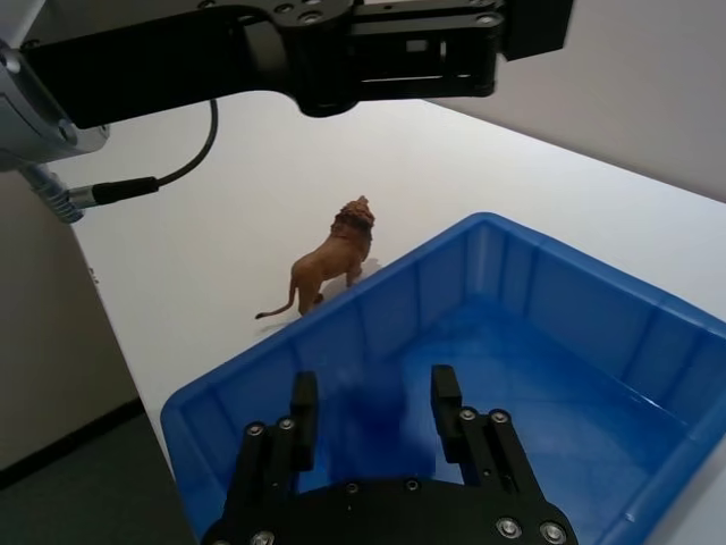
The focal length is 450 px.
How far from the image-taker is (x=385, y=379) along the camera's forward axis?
29.8cm

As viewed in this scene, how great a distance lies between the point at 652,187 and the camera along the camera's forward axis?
440mm

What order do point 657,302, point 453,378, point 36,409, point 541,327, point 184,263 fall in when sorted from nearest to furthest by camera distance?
1. point 453,378
2. point 657,302
3. point 541,327
4. point 184,263
5. point 36,409

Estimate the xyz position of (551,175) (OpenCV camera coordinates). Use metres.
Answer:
(0.206, -0.105, 0.478)

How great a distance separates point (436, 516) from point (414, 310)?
209mm

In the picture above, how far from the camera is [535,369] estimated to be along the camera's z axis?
0.968 ft

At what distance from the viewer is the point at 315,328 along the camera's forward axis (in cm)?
25.6

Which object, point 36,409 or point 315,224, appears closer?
point 315,224

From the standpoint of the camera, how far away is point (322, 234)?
1.465ft

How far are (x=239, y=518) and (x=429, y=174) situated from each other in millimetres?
454

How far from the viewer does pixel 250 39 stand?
0.414 feet

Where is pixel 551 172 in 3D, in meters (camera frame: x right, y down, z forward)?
(0.208, -0.110, 0.483)

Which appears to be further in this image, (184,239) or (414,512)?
(184,239)

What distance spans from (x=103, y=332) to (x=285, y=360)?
86.8 cm

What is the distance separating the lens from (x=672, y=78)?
410 millimetres

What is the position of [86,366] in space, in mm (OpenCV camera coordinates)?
(-597, 204, 968)

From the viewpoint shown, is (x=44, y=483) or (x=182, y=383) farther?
(x=44, y=483)

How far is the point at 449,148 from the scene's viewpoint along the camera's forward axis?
550 millimetres

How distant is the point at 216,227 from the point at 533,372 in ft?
1.119

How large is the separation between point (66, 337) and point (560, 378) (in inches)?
37.90

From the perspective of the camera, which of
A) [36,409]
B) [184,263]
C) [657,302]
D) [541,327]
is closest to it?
[657,302]

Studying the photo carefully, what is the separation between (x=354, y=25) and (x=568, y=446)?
248 mm

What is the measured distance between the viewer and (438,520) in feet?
0.332
